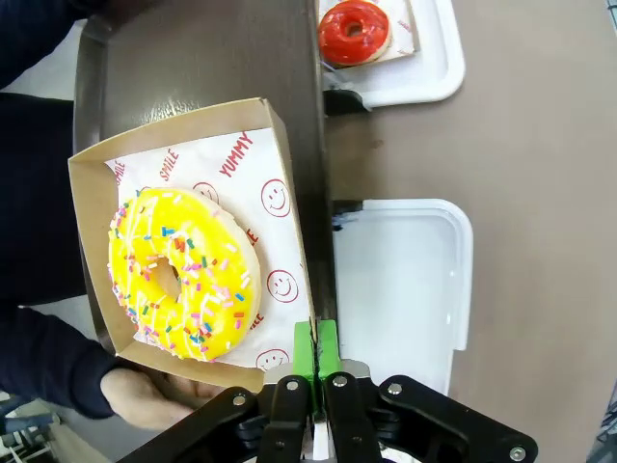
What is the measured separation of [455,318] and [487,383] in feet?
0.383

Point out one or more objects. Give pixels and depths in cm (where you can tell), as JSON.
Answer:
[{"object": "dark tray", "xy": [193, 58]}, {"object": "carton", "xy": [260, 193], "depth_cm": 16.6}]

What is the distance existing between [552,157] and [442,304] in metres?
0.224

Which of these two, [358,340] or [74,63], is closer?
[358,340]

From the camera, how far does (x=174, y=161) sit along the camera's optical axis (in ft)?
0.606

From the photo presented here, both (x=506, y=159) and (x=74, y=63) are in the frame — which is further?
(x=74, y=63)

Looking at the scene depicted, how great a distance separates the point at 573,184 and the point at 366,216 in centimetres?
26.2

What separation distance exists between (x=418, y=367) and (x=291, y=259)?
337 mm

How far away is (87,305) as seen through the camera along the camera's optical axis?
2303 millimetres

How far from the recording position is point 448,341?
15.40 inches

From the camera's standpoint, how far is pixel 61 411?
304.4 cm

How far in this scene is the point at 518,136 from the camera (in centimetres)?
34.7

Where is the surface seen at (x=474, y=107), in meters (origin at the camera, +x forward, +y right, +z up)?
(0.363, 0.198, 0.152)

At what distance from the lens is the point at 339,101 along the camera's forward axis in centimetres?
38.4

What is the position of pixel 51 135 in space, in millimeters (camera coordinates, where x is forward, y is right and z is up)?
(397, -373, 145)

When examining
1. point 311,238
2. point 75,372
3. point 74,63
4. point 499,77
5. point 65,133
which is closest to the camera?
point 311,238

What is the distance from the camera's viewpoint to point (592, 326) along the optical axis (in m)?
0.327

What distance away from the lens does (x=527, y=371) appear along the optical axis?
0.368 meters
